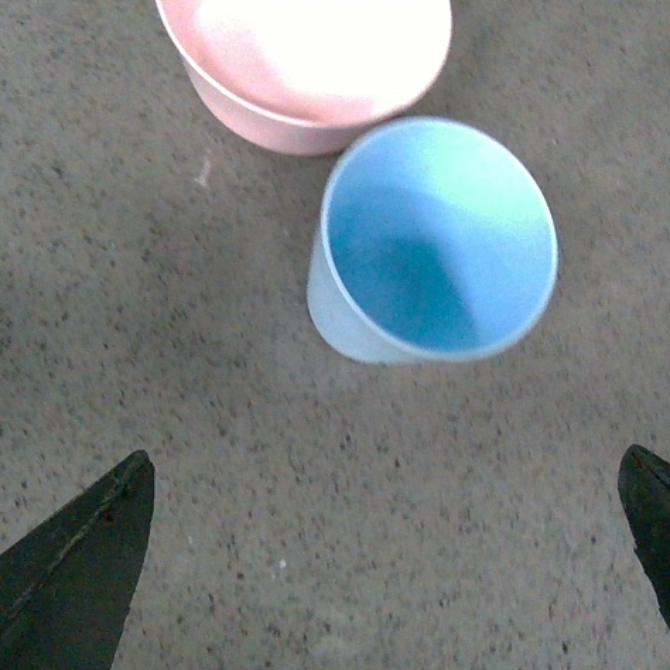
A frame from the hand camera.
The Euclidean distance from the gripper fingertips to the cup located at (417, 298) is 0.155m.
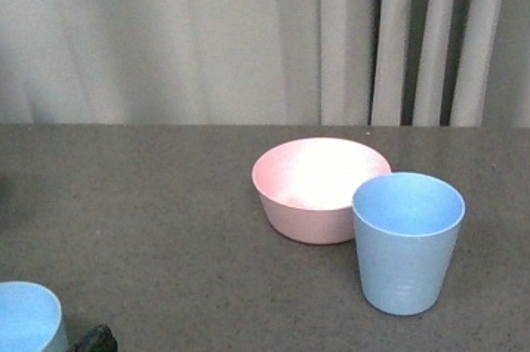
The Euclidean distance from the gripper fingertips to the cup located at (409, 213) is 0.349m.
